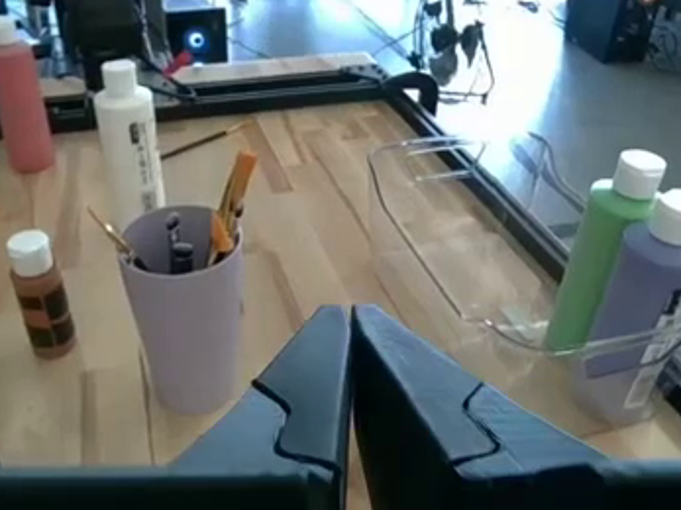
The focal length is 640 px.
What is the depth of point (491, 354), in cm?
49.0
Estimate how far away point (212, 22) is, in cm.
235.5
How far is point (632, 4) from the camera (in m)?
3.057
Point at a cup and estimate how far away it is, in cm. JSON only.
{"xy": [183, 305], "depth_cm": 37.8}
